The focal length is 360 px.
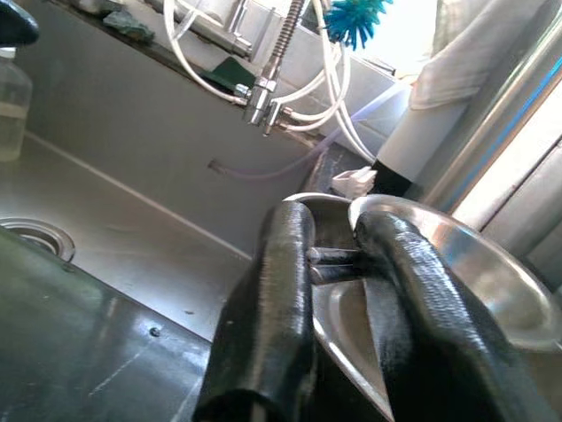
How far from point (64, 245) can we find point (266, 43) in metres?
0.379

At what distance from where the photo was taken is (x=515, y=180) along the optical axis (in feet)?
0.913

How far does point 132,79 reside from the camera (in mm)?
515

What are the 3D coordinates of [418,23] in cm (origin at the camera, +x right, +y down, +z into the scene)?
(20.4, -27.8, 52.3)

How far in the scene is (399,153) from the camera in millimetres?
410

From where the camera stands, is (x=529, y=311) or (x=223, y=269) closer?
(x=529, y=311)

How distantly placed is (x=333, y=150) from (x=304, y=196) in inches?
11.31

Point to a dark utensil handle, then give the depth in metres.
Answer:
[330,261], 0.086 metres

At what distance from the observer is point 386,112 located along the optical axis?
49.4cm

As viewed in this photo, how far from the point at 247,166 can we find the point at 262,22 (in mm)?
201

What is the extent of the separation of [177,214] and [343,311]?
17.73 inches

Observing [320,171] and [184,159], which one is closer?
[320,171]

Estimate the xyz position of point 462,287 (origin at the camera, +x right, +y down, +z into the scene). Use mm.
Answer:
(33, 14, 65)

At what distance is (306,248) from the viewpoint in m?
0.076

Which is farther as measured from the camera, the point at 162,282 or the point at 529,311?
the point at 162,282

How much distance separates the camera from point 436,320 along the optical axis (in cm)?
5.9

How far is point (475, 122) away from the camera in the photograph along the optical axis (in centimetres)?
29.9

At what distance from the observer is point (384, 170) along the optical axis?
0.429 meters
